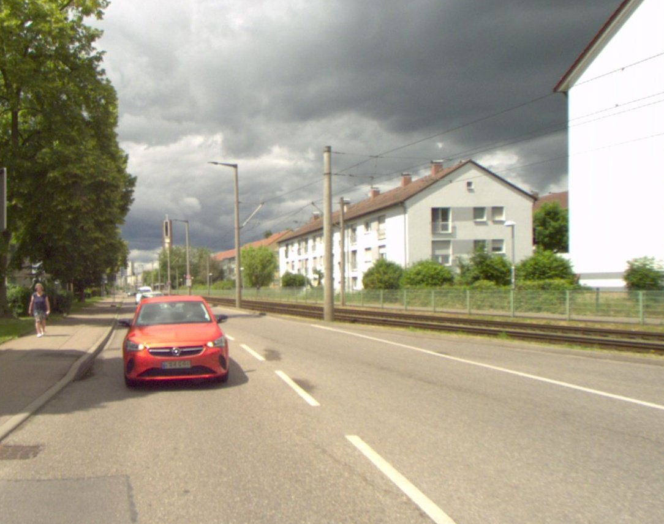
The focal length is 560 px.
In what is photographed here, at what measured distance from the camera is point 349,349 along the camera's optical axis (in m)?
14.4

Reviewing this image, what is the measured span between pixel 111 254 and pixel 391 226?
25053 millimetres

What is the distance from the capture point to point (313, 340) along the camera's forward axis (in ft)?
54.6

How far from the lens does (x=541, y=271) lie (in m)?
33.6

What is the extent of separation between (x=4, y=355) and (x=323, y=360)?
24.5ft

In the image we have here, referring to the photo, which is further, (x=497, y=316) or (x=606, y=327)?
(x=497, y=316)

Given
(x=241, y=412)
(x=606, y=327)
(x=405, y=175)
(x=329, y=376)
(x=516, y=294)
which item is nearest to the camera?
(x=241, y=412)

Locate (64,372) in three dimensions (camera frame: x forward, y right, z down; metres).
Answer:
(9.78, -5.15, 2.13)

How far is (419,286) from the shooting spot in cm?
3698

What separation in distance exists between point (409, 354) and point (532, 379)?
11.6 ft

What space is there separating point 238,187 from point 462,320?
17.6m

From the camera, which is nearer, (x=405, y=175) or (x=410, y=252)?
(x=410, y=252)

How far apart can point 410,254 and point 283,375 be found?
132 feet

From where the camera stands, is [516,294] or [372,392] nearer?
[372,392]

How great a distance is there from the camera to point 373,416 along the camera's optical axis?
7.41m

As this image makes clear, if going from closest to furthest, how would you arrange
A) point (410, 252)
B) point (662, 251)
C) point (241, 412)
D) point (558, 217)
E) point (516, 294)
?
point (241, 412), point (516, 294), point (662, 251), point (410, 252), point (558, 217)

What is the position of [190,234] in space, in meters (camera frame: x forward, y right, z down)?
(65.71, -17.35, -3.35)

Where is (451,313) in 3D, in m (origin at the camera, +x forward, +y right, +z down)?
(29.31, 5.21, 2.52)

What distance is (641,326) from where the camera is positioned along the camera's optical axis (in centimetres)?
2144

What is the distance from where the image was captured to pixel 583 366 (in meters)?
11.6

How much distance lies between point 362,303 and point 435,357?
78.6ft

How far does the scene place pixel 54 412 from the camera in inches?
277

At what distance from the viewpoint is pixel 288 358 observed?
12831 mm
